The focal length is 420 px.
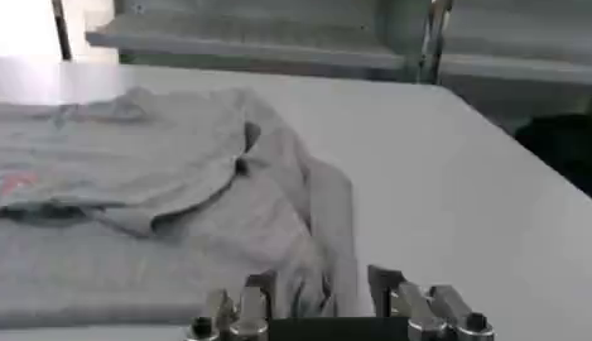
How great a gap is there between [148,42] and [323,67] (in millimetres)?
662

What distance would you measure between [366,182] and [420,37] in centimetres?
97.5

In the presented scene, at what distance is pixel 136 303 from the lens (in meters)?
0.242

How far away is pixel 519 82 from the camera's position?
1680mm

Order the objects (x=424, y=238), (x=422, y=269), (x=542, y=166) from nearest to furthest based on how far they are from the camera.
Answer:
1. (x=422, y=269)
2. (x=424, y=238)
3. (x=542, y=166)

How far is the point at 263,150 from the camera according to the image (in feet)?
1.348

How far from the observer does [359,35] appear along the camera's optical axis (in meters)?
1.486

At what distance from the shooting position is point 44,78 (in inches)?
23.84

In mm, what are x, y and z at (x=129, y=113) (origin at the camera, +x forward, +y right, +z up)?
(498, -193, 66)

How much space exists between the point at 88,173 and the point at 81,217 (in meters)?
0.069

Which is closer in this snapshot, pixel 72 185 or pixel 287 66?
pixel 72 185

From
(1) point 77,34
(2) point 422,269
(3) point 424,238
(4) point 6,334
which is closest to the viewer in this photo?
(4) point 6,334

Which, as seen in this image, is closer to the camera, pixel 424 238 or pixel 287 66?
pixel 424 238

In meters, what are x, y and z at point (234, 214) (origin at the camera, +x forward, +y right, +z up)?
(0.327, -0.048, -0.034)

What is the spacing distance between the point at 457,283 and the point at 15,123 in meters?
0.472

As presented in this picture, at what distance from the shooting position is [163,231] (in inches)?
12.03

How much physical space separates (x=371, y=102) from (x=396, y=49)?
785 mm

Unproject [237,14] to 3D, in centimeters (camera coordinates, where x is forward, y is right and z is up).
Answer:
(155.1, -20.8, 56.0)

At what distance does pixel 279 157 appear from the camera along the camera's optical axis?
40.9cm

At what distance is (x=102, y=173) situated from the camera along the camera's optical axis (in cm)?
37.4

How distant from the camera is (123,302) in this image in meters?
0.242

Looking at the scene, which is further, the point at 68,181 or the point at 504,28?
the point at 504,28

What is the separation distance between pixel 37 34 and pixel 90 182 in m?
1.748
